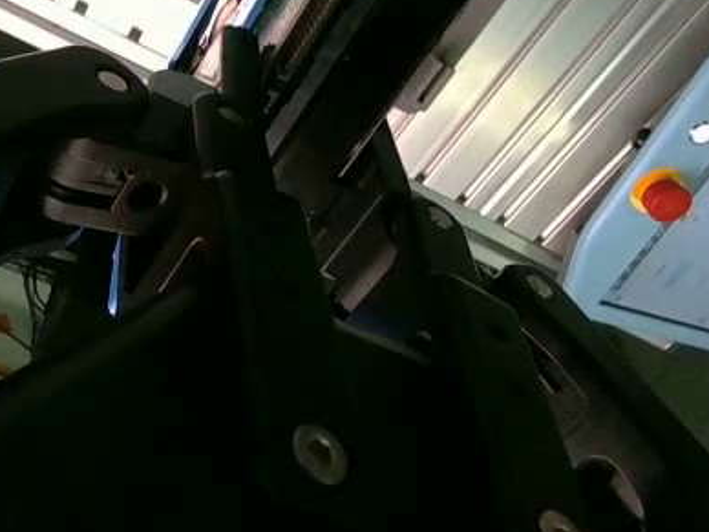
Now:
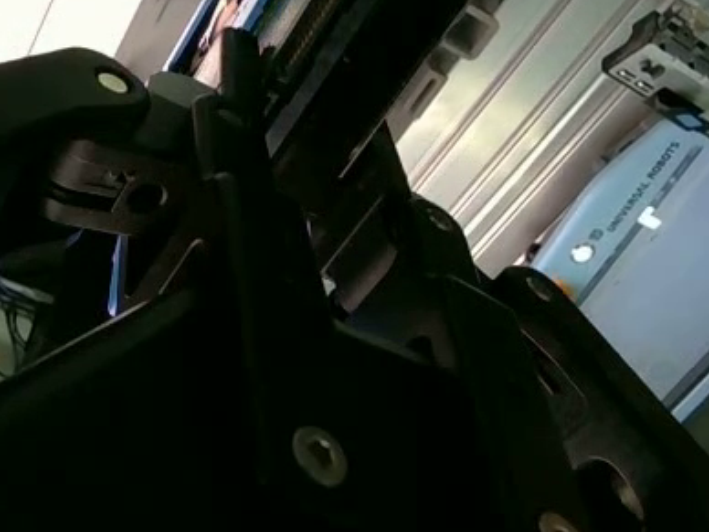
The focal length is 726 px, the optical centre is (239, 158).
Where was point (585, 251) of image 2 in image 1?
[706, 131]
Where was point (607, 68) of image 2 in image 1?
out of view
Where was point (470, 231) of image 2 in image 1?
[569, 119]
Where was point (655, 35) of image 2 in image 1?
out of view
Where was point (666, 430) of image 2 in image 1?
on the gripper
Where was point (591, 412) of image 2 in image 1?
on the gripper
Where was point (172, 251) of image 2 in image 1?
on the gripper
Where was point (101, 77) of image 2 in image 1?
on the gripper
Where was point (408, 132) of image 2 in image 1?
out of view
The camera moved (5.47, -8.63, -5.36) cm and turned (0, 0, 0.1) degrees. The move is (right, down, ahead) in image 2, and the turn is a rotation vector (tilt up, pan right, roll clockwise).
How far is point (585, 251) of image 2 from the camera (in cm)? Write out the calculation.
In image 1: (706, 131)
Lens distortion: small
Corrected for the turn = (706, 131) rotated by (0, 0, -0.1) degrees = (706, 130)
Parallax in x = 706 - 585 = 121 px
Pixels from centre = 706 - 239 = 467 px
Depth = (focal length × move right - pixels from centre × move ahead) / parallax = (726 × 5.47 - 467 × (-5.36)) / 121 = (3971.22 - (-2503.12)) / 121 = 6474.34 / 121 = 53.5 cm
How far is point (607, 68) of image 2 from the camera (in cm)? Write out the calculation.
In image 1: out of view, so can't triangulate
Depth ≈ 36.9 cm
